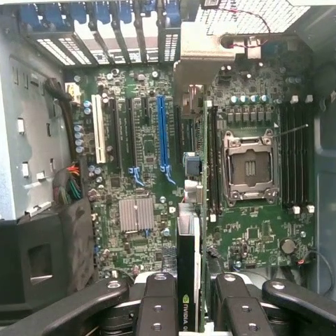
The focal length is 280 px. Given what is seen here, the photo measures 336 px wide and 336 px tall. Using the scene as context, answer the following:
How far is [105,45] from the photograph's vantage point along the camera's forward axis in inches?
11.42

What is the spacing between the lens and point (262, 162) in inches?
14.56

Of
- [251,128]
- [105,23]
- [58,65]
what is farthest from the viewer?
[251,128]

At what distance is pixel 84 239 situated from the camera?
31.5 centimetres

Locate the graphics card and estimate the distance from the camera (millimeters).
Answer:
(189, 259), 122 millimeters

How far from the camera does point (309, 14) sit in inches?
10.75

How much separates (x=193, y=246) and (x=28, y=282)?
0.175 m

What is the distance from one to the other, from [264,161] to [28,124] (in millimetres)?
284

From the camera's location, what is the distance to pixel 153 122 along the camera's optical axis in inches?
14.35

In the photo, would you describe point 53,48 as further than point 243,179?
No

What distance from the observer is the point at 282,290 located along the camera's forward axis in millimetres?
94

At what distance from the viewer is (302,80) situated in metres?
0.364

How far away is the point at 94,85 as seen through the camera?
1.178 feet

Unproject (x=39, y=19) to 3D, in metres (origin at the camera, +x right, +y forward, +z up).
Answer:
(-0.112, 0.243, 0.130)

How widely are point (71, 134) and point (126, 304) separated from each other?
11.79 inches

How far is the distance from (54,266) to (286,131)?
11.52 inches

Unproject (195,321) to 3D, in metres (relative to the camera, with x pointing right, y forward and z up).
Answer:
(0.012, 0.120, -0.068)

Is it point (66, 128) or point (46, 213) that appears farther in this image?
point (66, 128)
